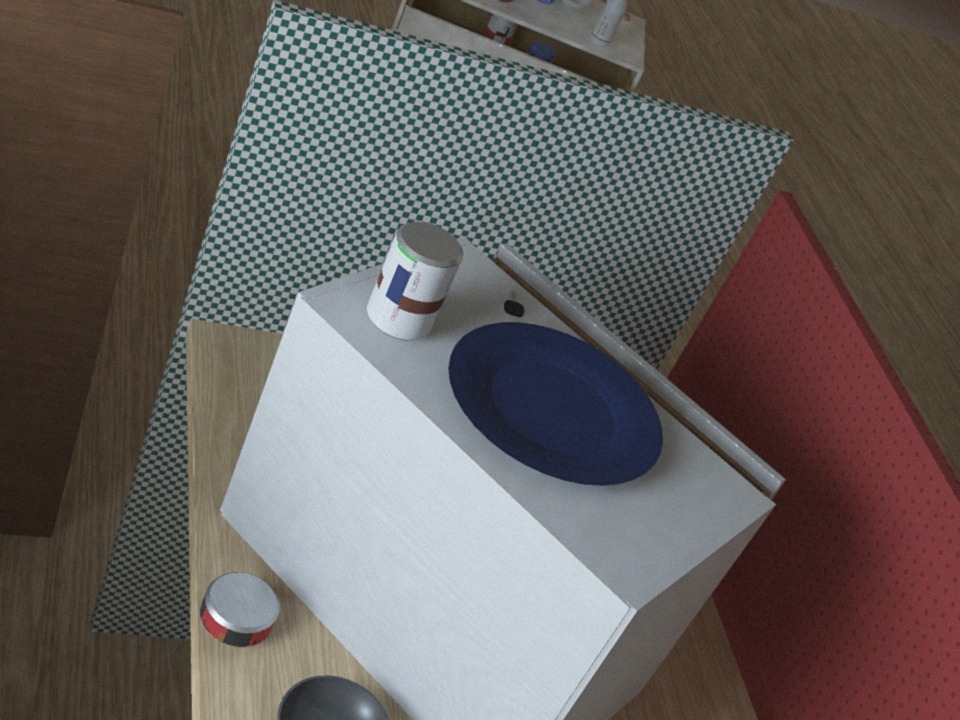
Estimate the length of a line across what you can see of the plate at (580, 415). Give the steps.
Real span ≈ 24.6 cm
Edges: (452, 352), (659, 455)
Span in pixels = √((659 - 452)² + (455 - 352)²) = 231 px
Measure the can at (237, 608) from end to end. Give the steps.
Real span ≈ 8.3 cm
Edges: (204, 598), (275, 621)
Span in pixels = √((275 - 204)² + (621 - 598)²) = 75 px
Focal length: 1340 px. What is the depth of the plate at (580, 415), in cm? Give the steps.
Distance from the camera = focal length · real span / span in pixels = 1340 · 24.6 / 231 = 142.7 cm
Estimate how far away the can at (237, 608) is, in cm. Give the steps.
Distance from the camera = focal length · real span / span in pixels = 1340 · 8.3 / 75 = 148.3 cm
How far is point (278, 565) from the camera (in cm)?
159.3
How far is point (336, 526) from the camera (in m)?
1.50
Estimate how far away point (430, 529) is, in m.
1.41
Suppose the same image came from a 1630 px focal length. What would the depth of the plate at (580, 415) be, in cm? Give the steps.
Distance from the camera = focal length · real span / span in pixels = 1630 · 24.6 / 231 = 173.6 cm
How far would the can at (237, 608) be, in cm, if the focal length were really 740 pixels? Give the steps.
Distance from the camera = focal length · real span / span in pixels = 740 · 8.3 / 75 = 81.9 cm
